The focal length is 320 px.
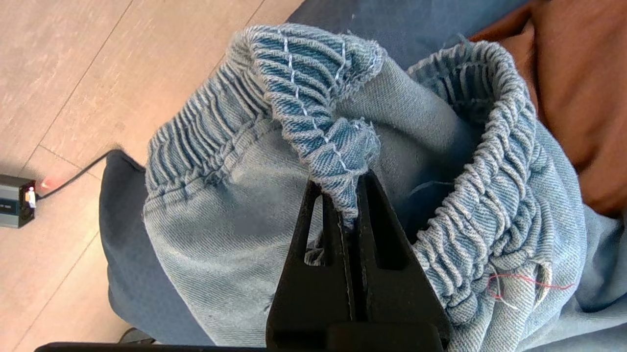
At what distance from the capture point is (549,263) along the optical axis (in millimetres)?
128

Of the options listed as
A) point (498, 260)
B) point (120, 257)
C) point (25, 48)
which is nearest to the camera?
point (498, 260)

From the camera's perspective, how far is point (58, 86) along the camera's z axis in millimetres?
772

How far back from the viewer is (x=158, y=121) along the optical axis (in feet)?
2.707

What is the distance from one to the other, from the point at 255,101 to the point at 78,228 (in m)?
0.927

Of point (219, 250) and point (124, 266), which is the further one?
point (124, 266)

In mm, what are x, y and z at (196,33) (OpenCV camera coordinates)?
(-284, -362, 792)

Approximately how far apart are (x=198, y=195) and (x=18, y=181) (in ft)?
3.023

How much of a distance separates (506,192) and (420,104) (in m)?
0.051

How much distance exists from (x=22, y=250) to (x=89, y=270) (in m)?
0.157

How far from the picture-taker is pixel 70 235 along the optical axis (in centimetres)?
83.4

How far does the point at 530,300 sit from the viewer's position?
12.8 cm

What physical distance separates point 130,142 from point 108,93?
0.420 feet

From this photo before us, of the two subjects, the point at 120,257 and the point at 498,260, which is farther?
the point at 120,257

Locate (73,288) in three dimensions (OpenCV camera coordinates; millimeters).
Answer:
(-645, 301, 864)

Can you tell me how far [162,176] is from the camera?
0.157m

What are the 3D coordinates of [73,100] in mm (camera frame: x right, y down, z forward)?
(-583, -190, 784)

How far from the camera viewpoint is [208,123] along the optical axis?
0.487ft

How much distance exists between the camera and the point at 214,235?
153 mm

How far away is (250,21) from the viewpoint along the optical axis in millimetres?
805

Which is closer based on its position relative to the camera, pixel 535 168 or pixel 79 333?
pixel 535 168

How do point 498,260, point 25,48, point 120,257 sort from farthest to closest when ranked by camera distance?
point 25,48 → point 120,257 → point 498,260

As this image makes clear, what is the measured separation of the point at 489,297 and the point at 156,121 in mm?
862
